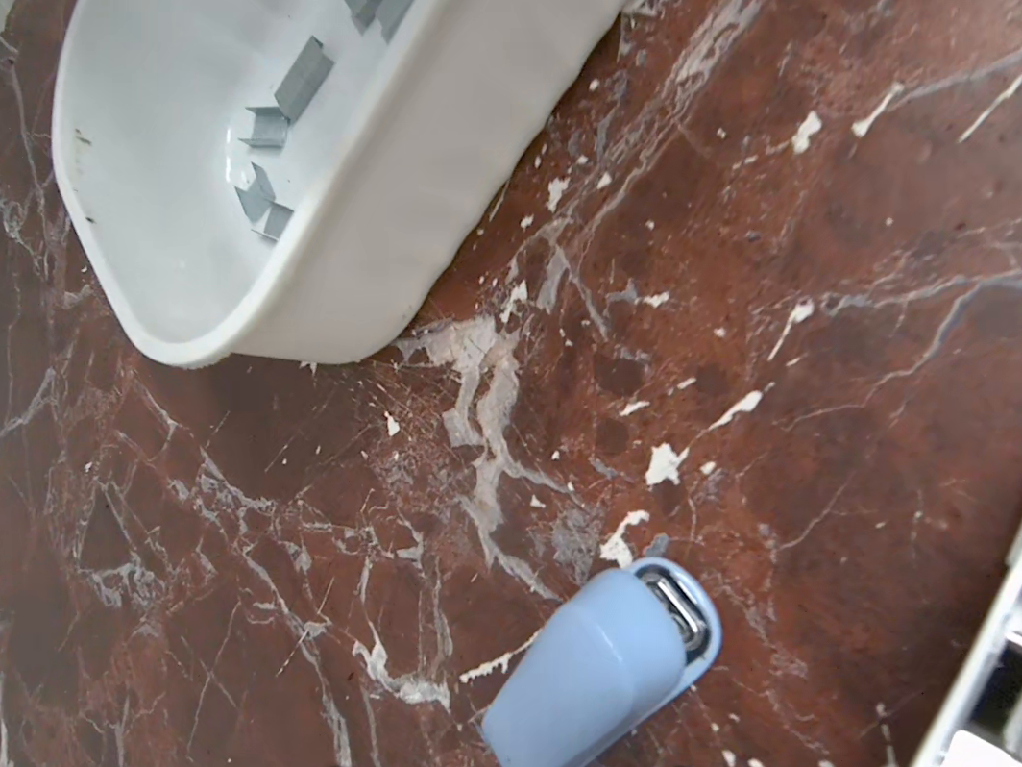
Query: Where in the image do you see the worktop, and how far from the camera (in centimetres)?
Result: (834,157), 15 cm
Query: Next: overall length of the small blue stapler. Answer in a sentence.
Result: The real-world length of the small blue stapler comes to approximately 6 cm.
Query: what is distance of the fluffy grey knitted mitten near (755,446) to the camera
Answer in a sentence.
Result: This photo doesn't show any fluffy grey knitted mitten.
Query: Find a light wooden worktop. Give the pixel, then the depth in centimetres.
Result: The camera can't see the light wooden worktop from here.
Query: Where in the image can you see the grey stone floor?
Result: I don't see any grey stone floor in this image.
